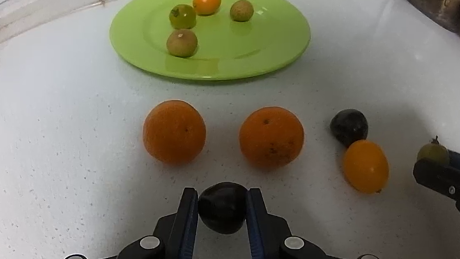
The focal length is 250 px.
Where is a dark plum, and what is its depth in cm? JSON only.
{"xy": [221, 208], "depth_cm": 11.1}
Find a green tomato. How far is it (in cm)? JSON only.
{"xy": [182, 16], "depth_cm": 23.8}
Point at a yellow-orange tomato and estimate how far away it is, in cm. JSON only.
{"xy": [365, 165], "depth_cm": 13.8}
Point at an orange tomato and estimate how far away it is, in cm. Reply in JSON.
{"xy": [207, 2], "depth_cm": 25.9}
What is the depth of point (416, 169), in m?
0.13
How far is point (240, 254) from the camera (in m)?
0.13
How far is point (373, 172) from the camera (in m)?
0.14
